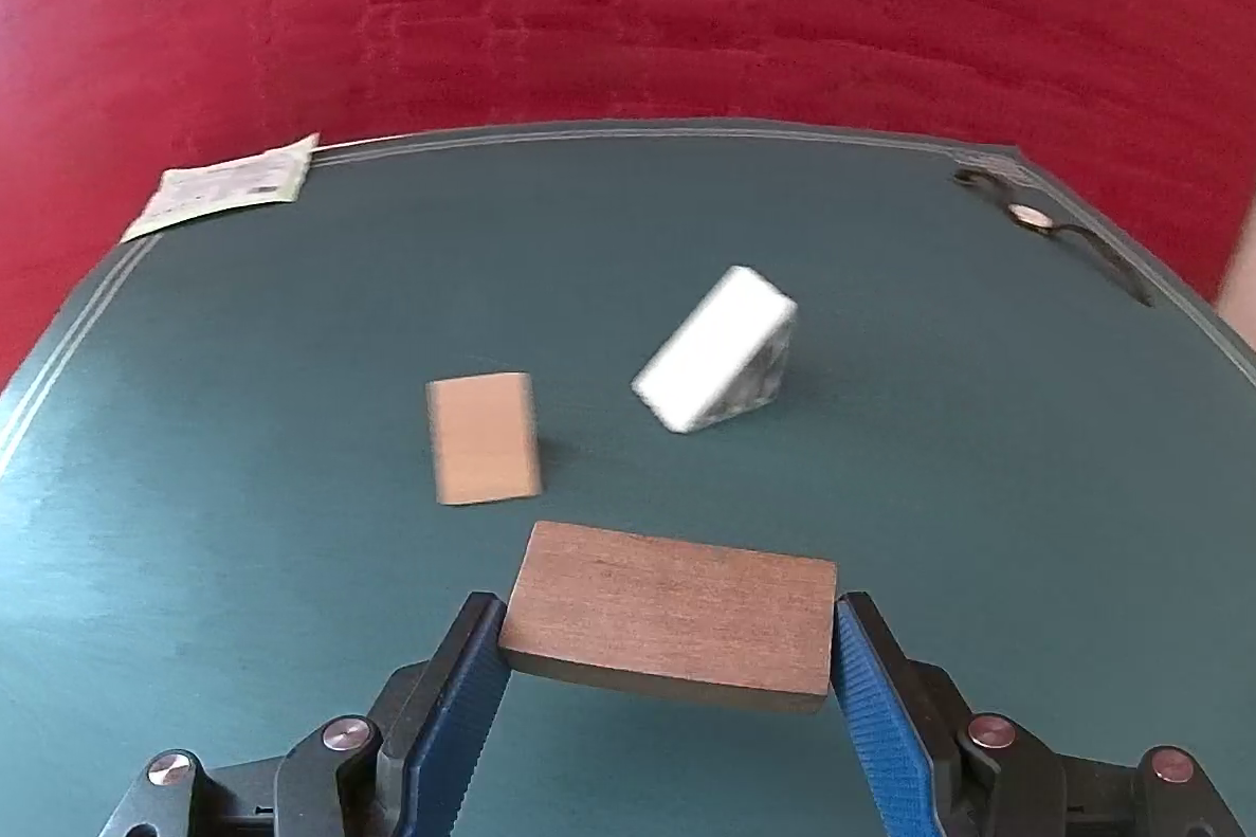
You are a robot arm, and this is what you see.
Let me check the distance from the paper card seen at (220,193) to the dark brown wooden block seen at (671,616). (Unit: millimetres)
approx. 450 millimetres

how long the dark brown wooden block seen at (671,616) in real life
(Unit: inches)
approx. 2.3 inches

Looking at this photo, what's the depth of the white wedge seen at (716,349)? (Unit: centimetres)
approx. 22.6 centimetres

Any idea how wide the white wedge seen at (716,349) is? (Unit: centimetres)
approx. 4.2 centimetres

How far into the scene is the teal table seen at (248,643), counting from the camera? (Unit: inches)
approx. 6.0 inches

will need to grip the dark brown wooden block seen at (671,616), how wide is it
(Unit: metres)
approx. 0.030 metres

